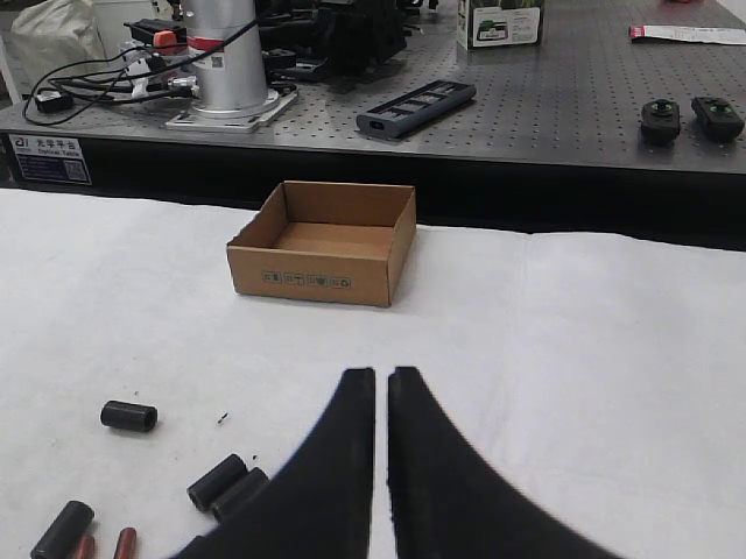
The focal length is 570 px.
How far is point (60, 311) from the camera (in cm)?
52.9
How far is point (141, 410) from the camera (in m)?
0.401
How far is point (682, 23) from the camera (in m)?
1.158
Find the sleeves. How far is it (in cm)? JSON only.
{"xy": [128, 416], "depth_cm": 39.9}
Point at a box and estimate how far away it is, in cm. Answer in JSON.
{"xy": [309, 280], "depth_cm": 51.2}
